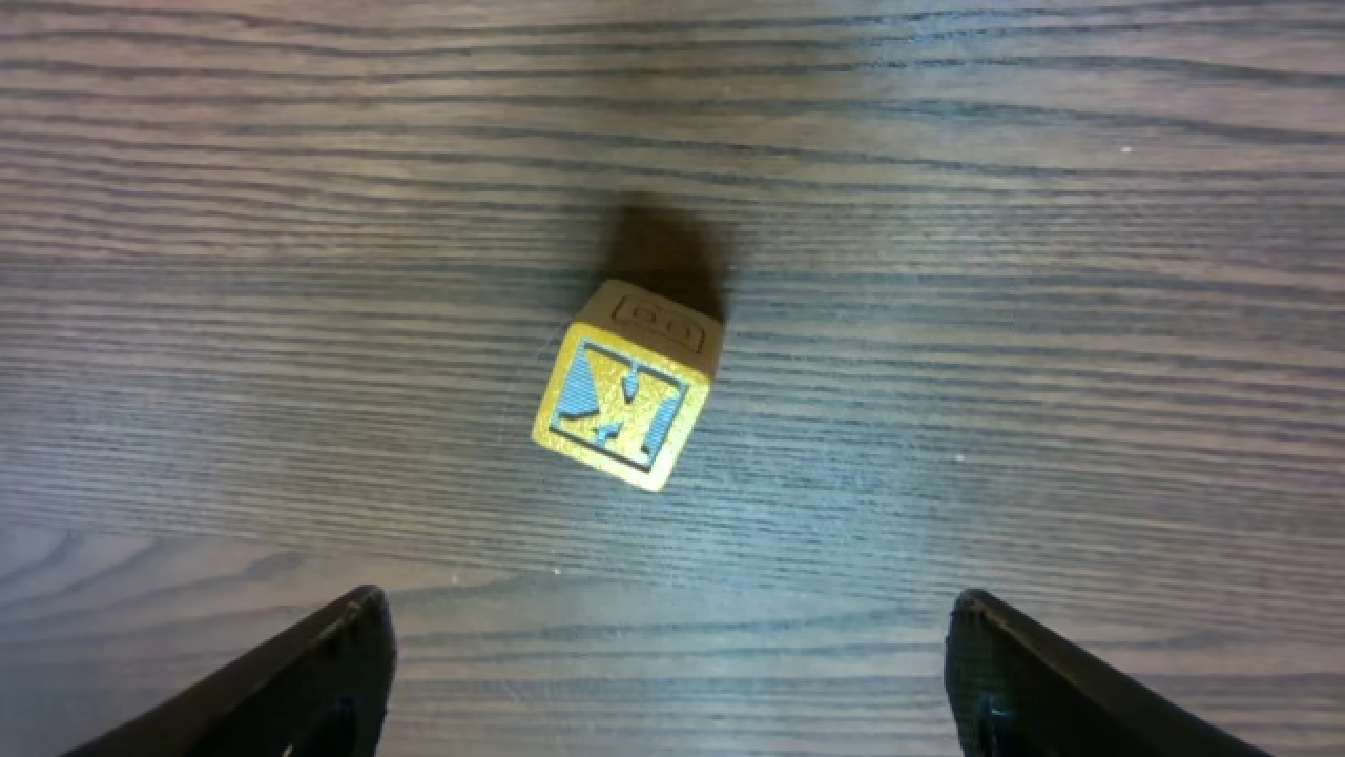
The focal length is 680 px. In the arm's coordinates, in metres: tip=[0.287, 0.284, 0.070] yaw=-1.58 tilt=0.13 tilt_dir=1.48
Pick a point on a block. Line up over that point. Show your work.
Block: at (637, 360)
Spot straight below the gripper: (709, 393)
Offset right in the image ≈ -0.012 m
Offset up in the image ≈ 0.021 m
Image right, in the arm's axes = (cos(yaw), sin(yaw)) = (cos(-1.58), sin(-1.58)) = (-0.009, -1.000)
Image up, in the arm's axes = (-sin(yaw), cos(yaw)) = (1.000, -0.009)
Move = offset right × image right + offset up × image up = -0.012 × (-0.009, -1.000) + 0.021 × (1.000, -0.009) = (0.021, 0.012) m
Target = tip + move = (0.287, 0.284) + (0.021, 0.012) = (0.308, 0.296) m
Length of the move = √(0.021² + 0.012²) = 0.024 m
Lined up to begin with (within 0.02 m)? 0.024 ≥ 0.02, so no
